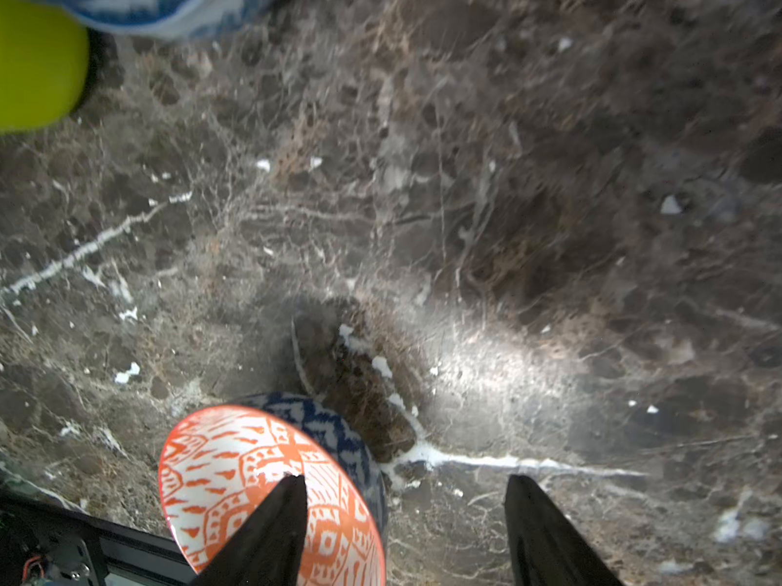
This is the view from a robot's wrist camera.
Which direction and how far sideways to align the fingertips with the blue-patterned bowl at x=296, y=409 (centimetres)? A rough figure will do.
5 to the left

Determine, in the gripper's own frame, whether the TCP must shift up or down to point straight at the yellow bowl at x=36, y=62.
up

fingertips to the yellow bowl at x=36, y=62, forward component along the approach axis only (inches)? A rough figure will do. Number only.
4

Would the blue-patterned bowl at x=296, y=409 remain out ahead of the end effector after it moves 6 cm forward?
Nope

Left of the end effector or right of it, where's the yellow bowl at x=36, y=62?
left

